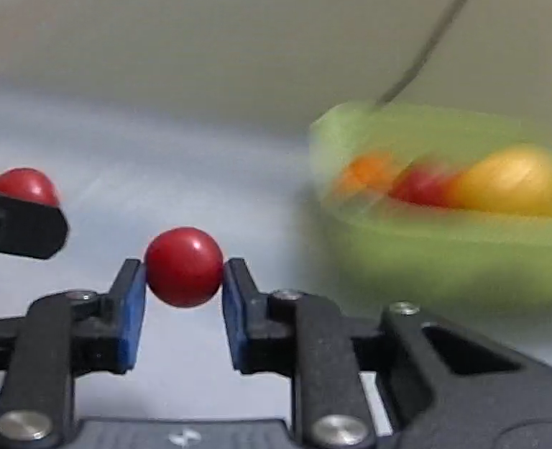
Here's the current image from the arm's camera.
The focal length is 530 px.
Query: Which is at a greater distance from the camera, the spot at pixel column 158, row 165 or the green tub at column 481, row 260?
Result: The spot at pixel column 158, row 165 is farther.
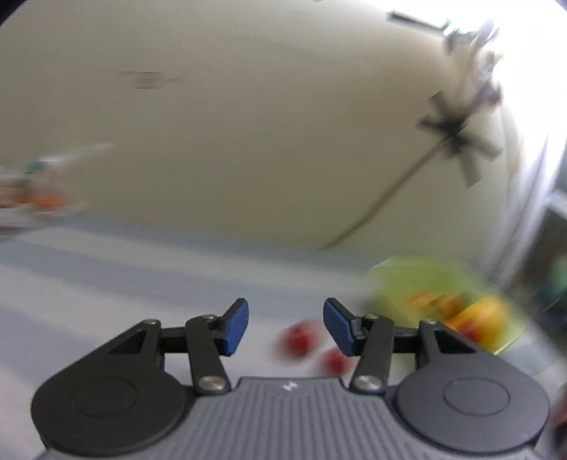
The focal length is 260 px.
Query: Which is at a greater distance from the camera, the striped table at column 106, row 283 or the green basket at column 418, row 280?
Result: The green basket is farther.
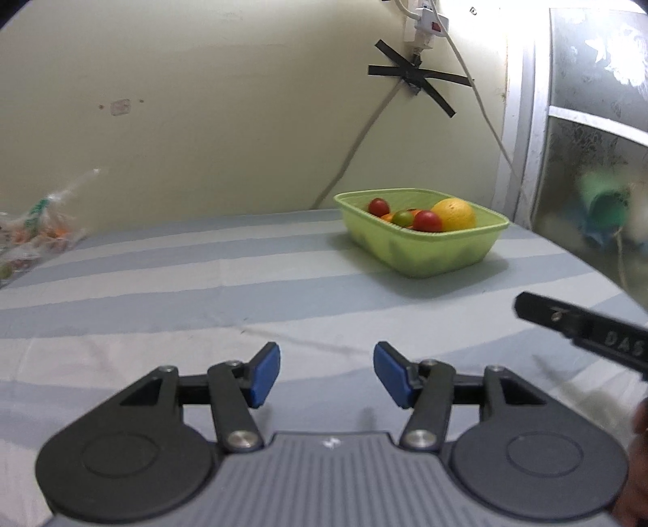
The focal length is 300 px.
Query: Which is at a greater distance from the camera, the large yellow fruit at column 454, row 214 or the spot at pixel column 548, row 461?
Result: The large yellow fruit at column 454, row 214 is farther.
